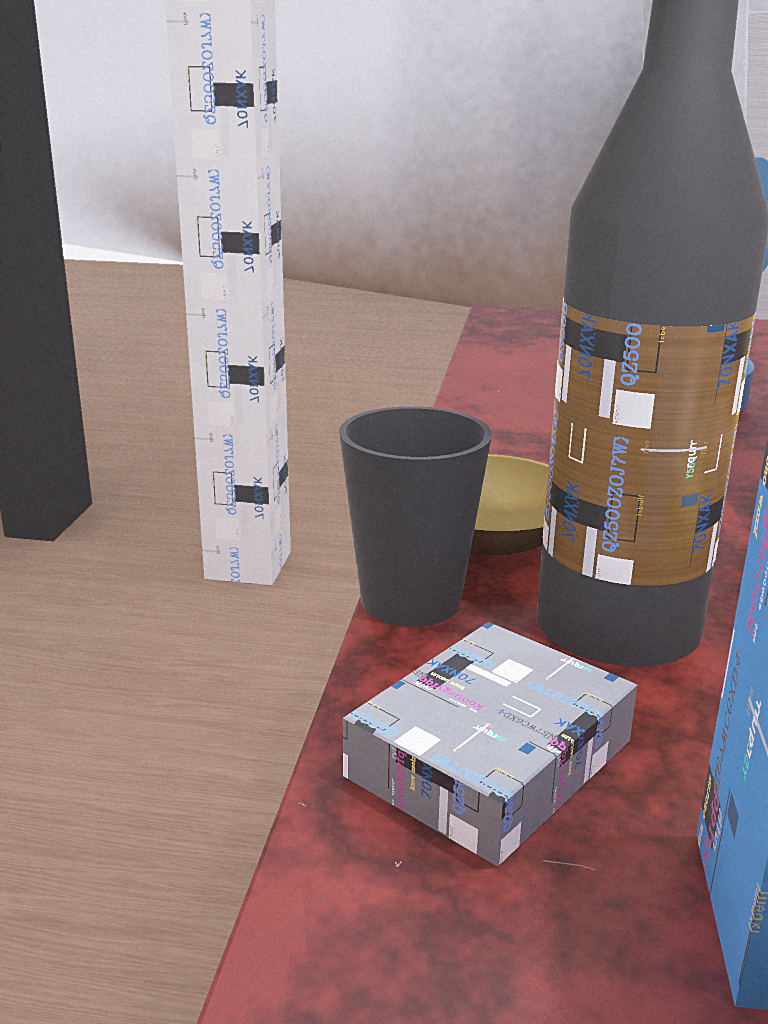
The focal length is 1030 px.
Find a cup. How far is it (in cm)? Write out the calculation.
Pixel: (413, 508)
Endpoints: (380, 620), (420, 407)
Span in pixels = sqrt((420 - 380)**2 + (620 - 407)**2) = 217 px
Physical span ~ 10.2 cm
Distance = focal length * physical span / span in pixels = 1030 * 10.2 / 217 = 48.4 cm
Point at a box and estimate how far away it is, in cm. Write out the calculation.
Pixel: (488, 738)
Endpoints: (402, 679), (582, 784)
Span in pixels = sqrt((582 - 402)**2 + (784 - 679)**2) = 208 px
Physical span ~ 7.5 cm
Distance = focal length * physical span / span in pixels = 1030 * 7.5 / 208 = 37.1 cm
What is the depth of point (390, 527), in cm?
45.0
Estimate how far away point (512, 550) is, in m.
0.522
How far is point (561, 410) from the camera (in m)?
0.430
